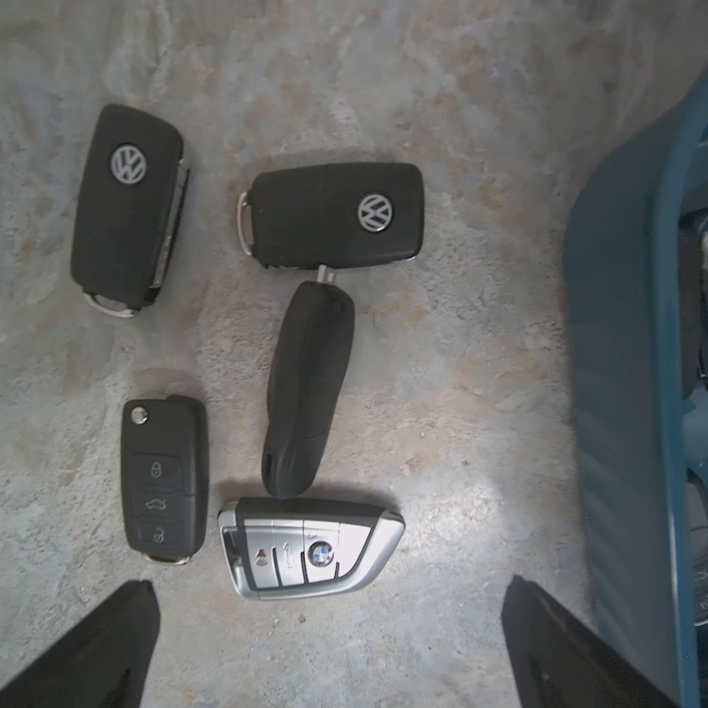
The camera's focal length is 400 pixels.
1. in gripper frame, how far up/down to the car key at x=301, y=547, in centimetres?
4.5cm down
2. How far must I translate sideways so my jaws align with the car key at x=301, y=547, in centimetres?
1.3cm to the left
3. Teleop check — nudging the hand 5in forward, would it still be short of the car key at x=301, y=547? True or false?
False
